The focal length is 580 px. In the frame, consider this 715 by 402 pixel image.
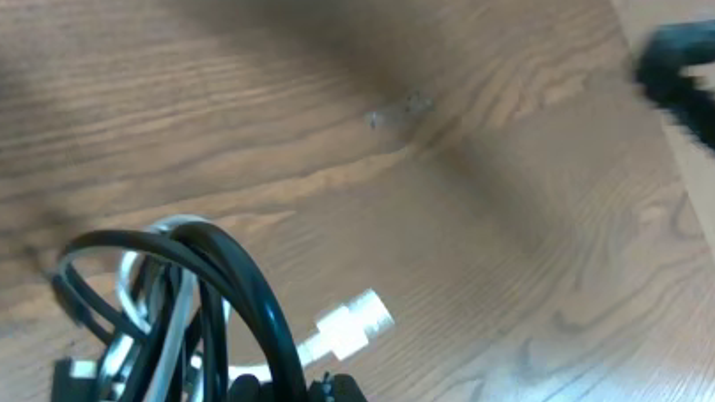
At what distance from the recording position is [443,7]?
553 millimetres

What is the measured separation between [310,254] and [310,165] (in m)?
0.063

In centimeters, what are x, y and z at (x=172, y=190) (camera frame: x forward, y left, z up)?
(32.7, 10.8, 0.6)

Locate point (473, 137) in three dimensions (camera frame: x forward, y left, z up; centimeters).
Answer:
(53.7, -10.3, 5.8)

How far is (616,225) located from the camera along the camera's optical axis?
679mm

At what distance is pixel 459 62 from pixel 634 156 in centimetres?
32.7

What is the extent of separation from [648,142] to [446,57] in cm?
39.2

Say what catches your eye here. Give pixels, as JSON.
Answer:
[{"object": "white cable", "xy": [172, 355]}, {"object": "black cable", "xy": [239, 284]}]

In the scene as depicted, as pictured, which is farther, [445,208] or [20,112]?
[445,208]

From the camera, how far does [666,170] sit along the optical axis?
0.806m

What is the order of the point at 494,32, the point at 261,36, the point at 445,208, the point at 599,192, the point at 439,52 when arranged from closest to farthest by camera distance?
the point at 261,36
the point at 445,208
the point at 439,52
the point at 494,32
the point at 599,192

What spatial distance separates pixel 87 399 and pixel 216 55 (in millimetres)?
221

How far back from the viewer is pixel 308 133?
0.407 metres

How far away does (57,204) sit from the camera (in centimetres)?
28.2

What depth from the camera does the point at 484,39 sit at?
587 mm

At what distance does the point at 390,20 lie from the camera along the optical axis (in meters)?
0.496

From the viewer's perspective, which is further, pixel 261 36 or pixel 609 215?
pixel 609 215

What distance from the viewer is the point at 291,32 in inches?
16.46
